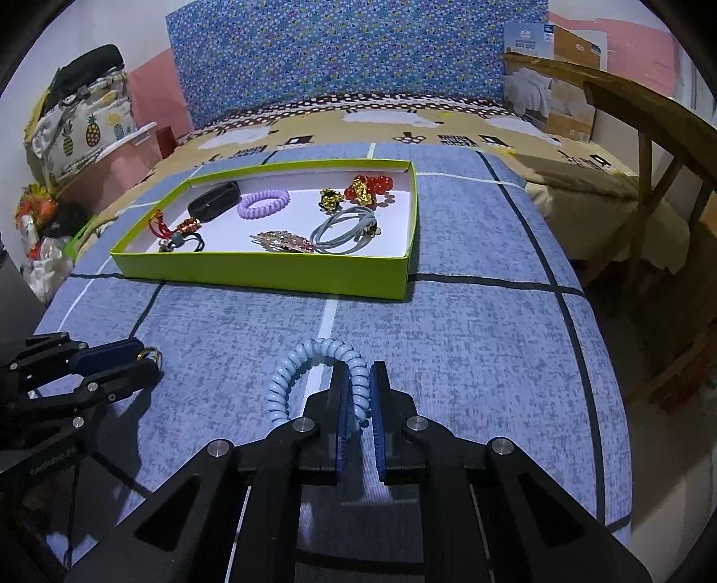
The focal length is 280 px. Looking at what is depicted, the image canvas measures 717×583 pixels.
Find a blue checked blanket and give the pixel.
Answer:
(471, 341)

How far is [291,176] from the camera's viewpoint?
0.269m

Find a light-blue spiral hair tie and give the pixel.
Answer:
(314, 372)

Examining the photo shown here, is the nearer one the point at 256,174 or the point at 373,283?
the point at 373,283

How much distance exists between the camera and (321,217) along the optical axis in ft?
0.764

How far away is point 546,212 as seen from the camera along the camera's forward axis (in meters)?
0.441

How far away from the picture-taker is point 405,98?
1023mm

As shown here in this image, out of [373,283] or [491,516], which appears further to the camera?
[373,283]

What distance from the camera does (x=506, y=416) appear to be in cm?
11.3

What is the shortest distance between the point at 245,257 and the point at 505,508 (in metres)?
0.171

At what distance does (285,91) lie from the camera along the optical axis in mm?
1050

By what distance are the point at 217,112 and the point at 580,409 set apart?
1.703 meters

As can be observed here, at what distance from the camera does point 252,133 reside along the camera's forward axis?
0.807 metres

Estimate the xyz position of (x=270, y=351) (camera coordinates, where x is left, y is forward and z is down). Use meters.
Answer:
(0.049, 0.150, 0.028)

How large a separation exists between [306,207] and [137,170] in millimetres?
1099

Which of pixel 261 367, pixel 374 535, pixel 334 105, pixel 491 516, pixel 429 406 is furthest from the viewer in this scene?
pixel 334 105

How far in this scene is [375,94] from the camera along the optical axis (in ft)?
3.502

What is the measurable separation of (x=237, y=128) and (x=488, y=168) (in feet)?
3.485

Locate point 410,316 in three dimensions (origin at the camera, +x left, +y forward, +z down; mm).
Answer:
(-31, 158, 9)
